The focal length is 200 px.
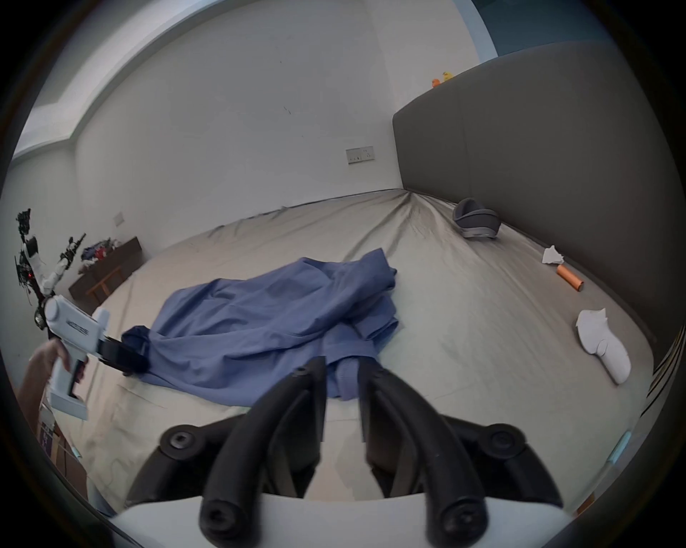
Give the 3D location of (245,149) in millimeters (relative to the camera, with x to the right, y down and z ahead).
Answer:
(-631, -809, 1057)

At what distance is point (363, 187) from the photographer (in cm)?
126.8

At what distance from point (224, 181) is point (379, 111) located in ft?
3.661

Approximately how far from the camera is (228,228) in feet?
3.743

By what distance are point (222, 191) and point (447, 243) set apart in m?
1.395

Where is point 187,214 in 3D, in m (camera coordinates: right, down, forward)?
(-1.177, -0.455, 1.195)

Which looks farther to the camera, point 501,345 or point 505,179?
point 505,179

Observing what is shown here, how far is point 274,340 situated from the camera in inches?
8.95

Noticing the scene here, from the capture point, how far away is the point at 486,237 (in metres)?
0.427

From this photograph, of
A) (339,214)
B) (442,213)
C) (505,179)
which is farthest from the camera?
(339,214)

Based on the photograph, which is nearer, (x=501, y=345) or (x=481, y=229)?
(x=501, y=345)

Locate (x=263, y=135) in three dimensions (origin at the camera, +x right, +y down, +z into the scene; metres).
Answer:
(-0.502, -0.881, 1.031)

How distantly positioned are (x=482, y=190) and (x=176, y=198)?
182.9cm

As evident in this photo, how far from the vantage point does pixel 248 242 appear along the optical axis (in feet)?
2.500

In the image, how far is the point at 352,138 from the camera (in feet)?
3.608

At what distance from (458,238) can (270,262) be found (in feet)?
1.626

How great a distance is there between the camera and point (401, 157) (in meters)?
1.088

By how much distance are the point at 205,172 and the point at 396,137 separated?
129.0cm

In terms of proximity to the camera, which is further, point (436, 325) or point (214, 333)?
point (214, 333)

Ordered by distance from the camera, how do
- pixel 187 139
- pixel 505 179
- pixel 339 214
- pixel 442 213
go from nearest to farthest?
1. pixel 505 179
2. pixel 442 213
3. pixel 339 214
4. pixel 187 139

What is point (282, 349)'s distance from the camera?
0.226m

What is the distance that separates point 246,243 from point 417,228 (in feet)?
2.076

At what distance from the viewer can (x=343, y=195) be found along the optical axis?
50.45 inches
